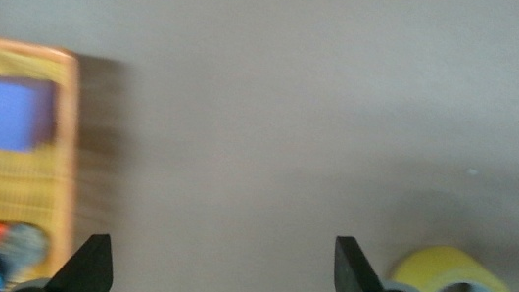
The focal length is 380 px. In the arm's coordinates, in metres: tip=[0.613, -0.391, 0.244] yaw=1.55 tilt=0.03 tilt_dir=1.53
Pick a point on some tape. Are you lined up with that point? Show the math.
Tape: pixel (434, 269)
Where the gripper would land: (231, 152)
Error right in the picture ≈ 0.212 m
Error up in the picture ≈ -0.126 m
Picture right, in the arm's axes = (cos(yaw), sin(yaw)) = (cos(1.55), sin(1.55)) = (0.021, 1.000)
Picture up, in the arm's axes = (-sin(yaw), cos(yaw)) = (-1.000, 0.021)
Move = error right · picture right + error up · picture up = 0.212 · (0.021, 1.000) + (-0.126) · (-1.000, 0.021) = (0.130, 0.209) m
New position = tip + move = (0.613, -0.391) + (0.130, 0.209) = (0.743, -0.182) m
Distance to move = √(0.130² + 0.209²) = 0.246 m
Lined up (within 0.02 m)? 0.246 ≥ 0.02, so no
